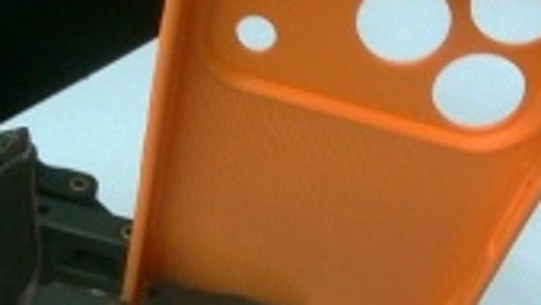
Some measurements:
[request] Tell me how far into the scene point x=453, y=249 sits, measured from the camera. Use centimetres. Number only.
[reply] 15.2
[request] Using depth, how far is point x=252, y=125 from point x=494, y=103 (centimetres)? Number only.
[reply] 27.9
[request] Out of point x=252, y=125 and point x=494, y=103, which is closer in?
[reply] point x=252, y=125
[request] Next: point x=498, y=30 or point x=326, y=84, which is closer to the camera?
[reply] point x=326, y=84
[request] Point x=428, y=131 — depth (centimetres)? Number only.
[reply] 13.9
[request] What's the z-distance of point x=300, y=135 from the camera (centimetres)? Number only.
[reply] 14.2
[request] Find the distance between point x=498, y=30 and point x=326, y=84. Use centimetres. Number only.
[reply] 33.7
